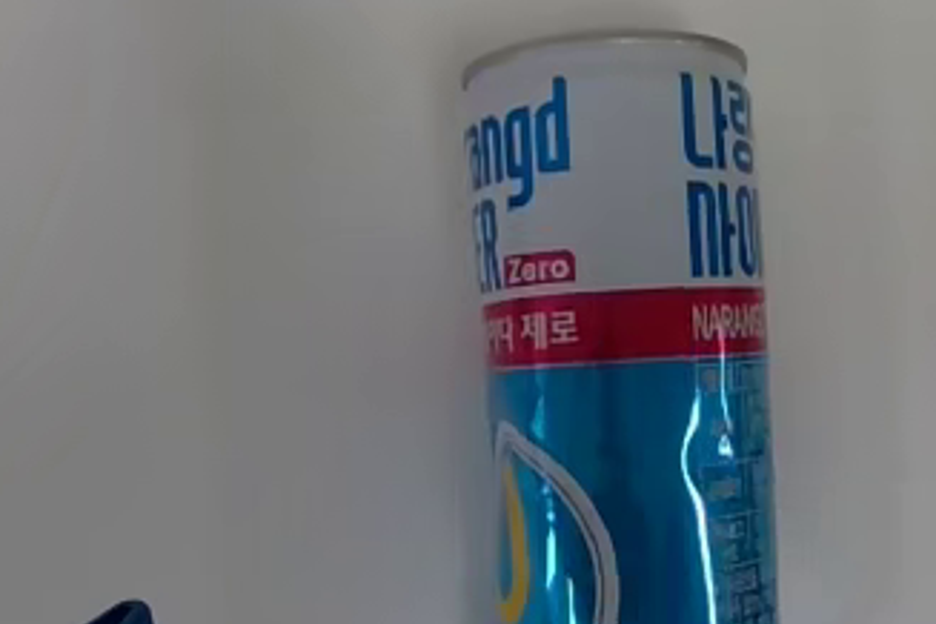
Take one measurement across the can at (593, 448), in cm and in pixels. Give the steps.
Real span ≈ 4.8 cm
Edges: (489, 454), (772, 440)
Span in pixels = sqrt((772 - 489)^2 + (454 - 440)^2) = 283 px
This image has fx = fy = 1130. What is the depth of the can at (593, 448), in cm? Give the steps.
Distance from the camera = focal length * real span / span in pixels = 1130 * 4.8 / 283 = 19.2 cm
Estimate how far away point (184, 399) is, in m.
0.22
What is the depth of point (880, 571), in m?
0.23
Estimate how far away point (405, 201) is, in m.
0.23
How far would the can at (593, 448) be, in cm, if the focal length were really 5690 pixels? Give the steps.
Distance from the camera = focal length * real span / span in pixels = 5690 * 4.8 / 283 = 96.5 cm
